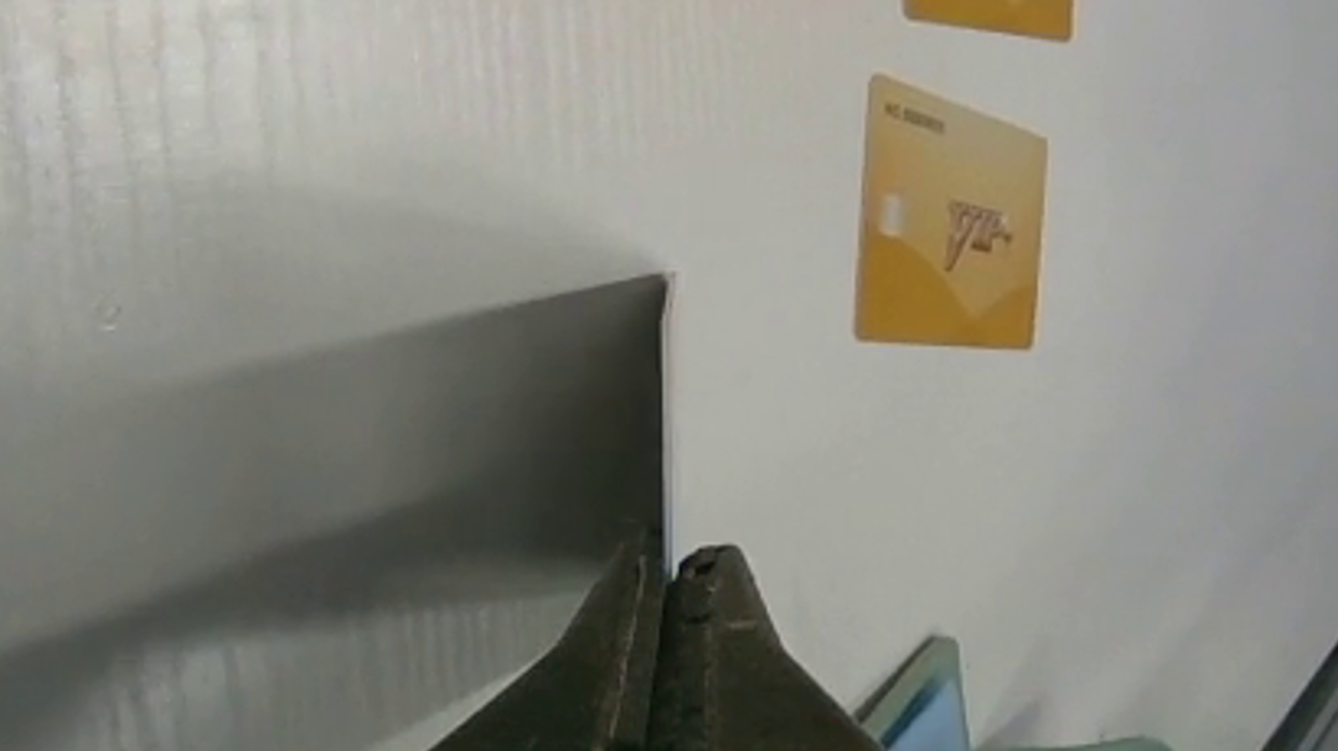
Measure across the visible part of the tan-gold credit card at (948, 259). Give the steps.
Actual size ≈ 5.3 cm
Endpoints: (943, 343), (959, 105)
Apparent size = √((959 - 943)² + (343 - 105)²) = 239 px
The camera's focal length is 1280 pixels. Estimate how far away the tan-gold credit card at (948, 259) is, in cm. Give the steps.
Distance from the camera = focal length · actual size / apparent size = 1280 · 5.3 / 239 = 28.4 cm
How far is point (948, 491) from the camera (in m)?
0.296
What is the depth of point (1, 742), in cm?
13.2
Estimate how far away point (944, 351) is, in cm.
28.9
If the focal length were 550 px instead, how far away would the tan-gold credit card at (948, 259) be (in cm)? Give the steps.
Distance from the camera = focal length · actual size / apparent size = 550 · 5.3 / 239 = 12.2 cm
